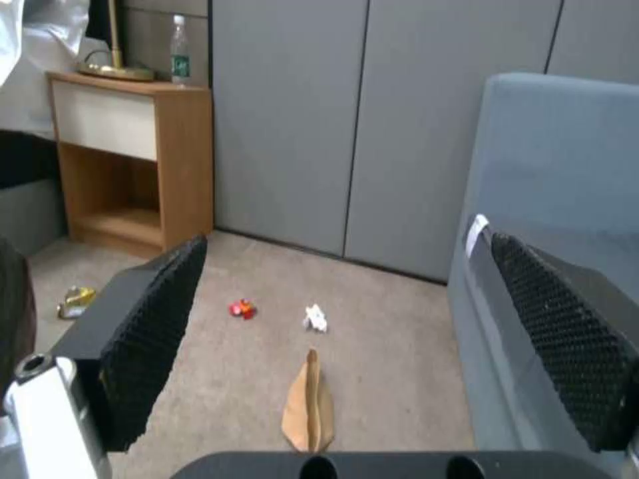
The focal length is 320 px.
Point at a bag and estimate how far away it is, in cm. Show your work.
Position in the image: (309, 409)
Edge pixels: (287, 400), (332, 400)
Size in the image = 332 - 287 = 45 px
Real size ≈ 9.6 cm
Distance = focal length × real size / size in the image = 320 × 9.6 / 45 = 68.3 cm
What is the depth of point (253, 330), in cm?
86.8
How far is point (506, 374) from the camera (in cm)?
52.5
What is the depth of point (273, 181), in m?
1.257
